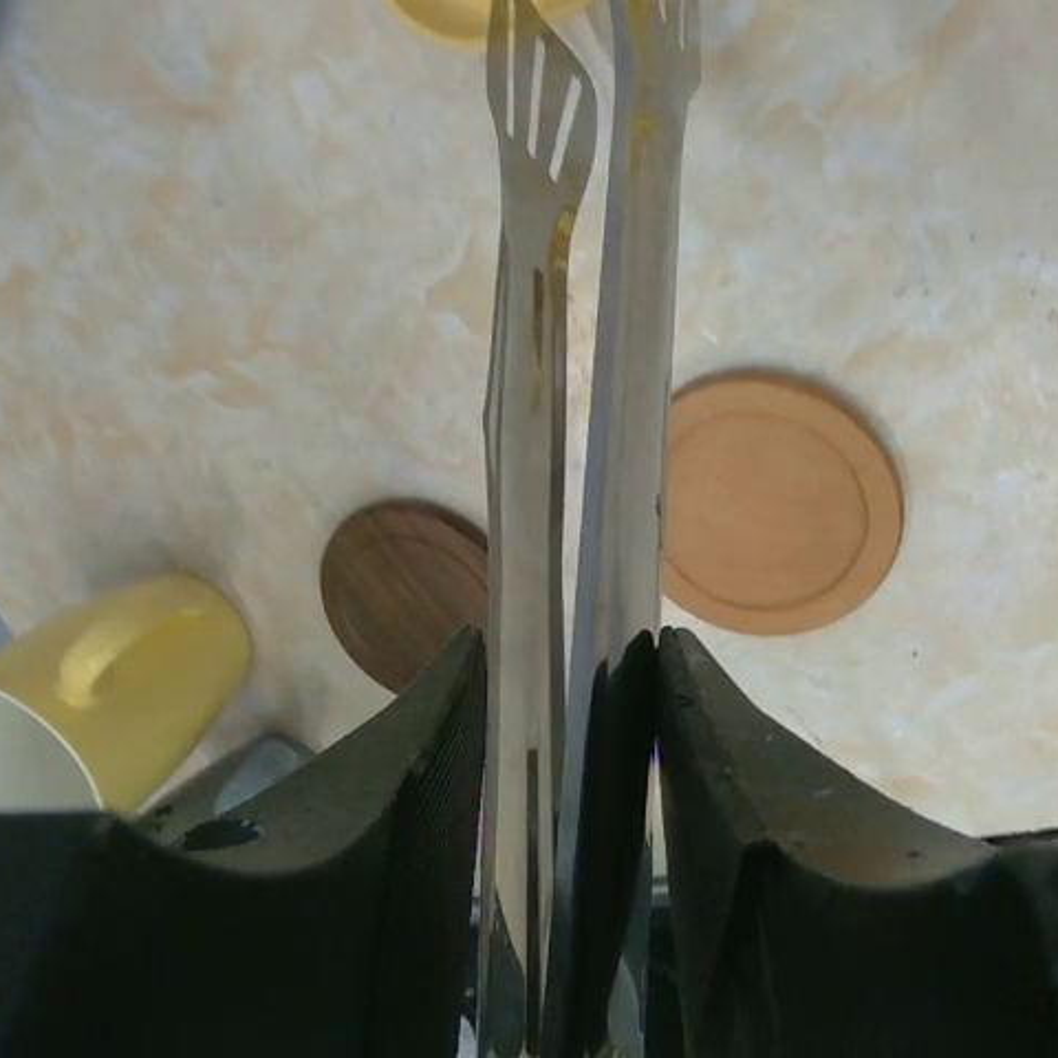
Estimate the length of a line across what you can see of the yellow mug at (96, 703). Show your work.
Real size ~ 7.4 cm
Opposite edges: (49, 619), (148, 796)
Apparent size = sqrt((148 - 49)**2 + (796 - 619)**2) = 203 px
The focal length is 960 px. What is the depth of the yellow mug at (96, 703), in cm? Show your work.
Distance = focal length * real size / apparent size = 960 * 7.4 / 203 = 35.0 cm
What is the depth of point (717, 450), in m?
0.301
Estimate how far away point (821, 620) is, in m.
0.315
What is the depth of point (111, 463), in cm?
40.1
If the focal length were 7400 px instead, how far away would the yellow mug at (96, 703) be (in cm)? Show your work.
Distance = focal length * real size / apparent size = 7400 * 7.4 / 203 = 269.8 cm
